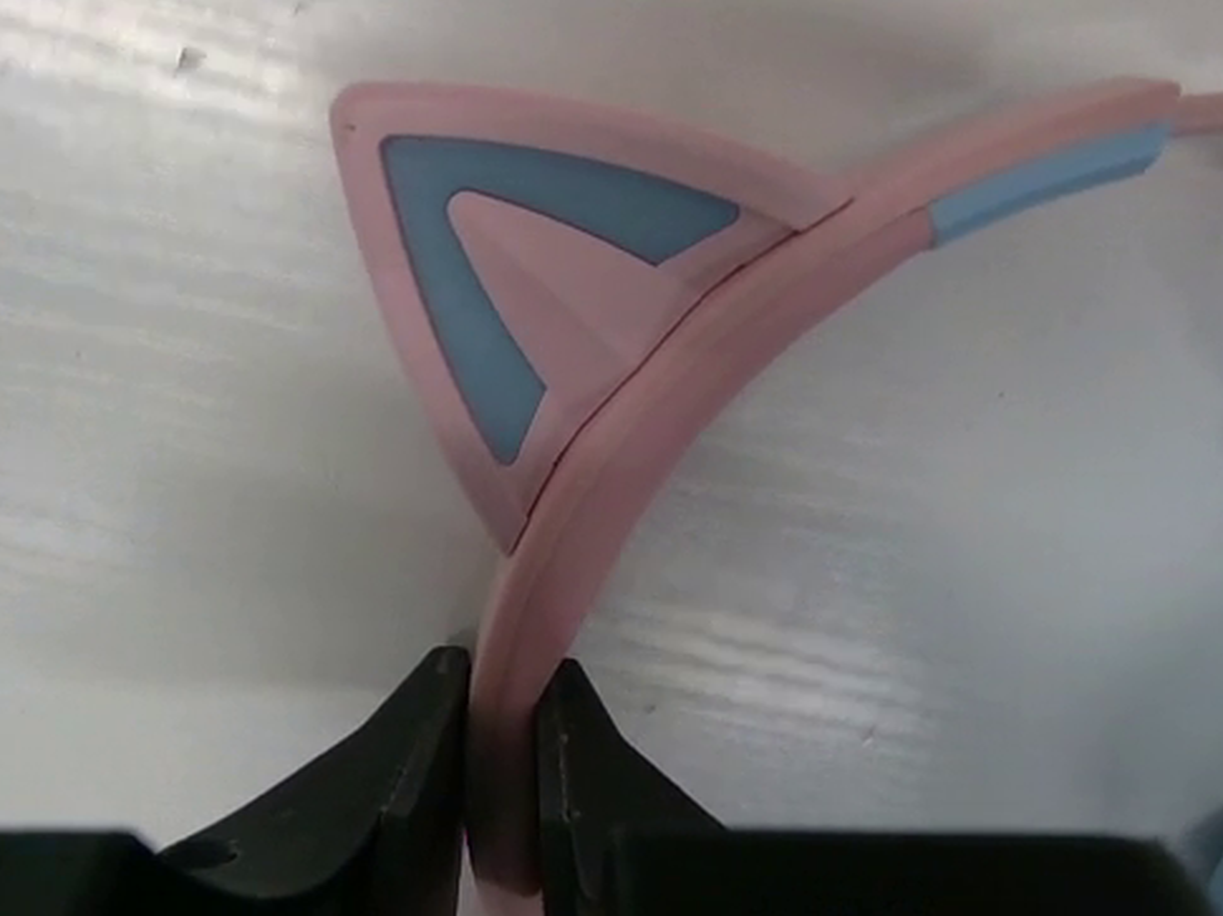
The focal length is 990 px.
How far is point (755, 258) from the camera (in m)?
0.106
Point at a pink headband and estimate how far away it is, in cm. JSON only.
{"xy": [586, 268], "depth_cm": 10.6}
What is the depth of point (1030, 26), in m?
0.125
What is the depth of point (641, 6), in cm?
12.0
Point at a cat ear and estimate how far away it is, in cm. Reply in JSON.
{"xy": [543, 235], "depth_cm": 10.5}
